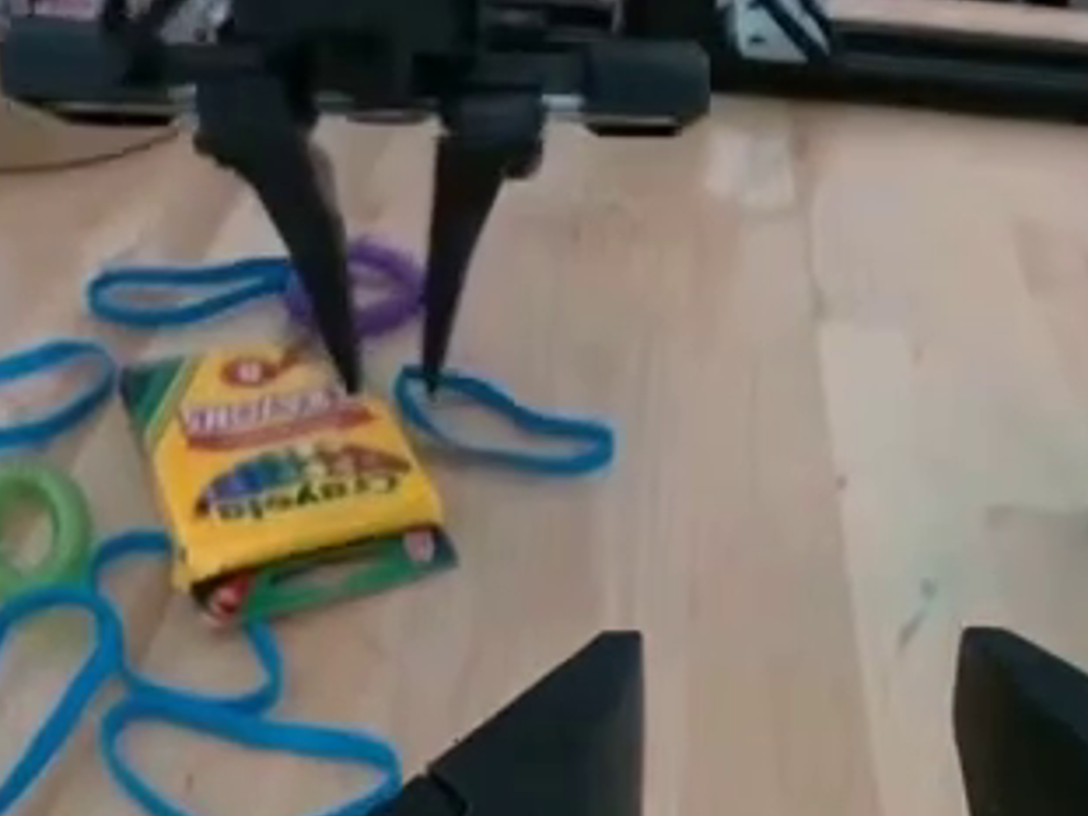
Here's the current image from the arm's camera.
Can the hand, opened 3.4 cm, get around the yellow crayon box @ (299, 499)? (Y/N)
N
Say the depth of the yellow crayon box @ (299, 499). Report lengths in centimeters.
31.0
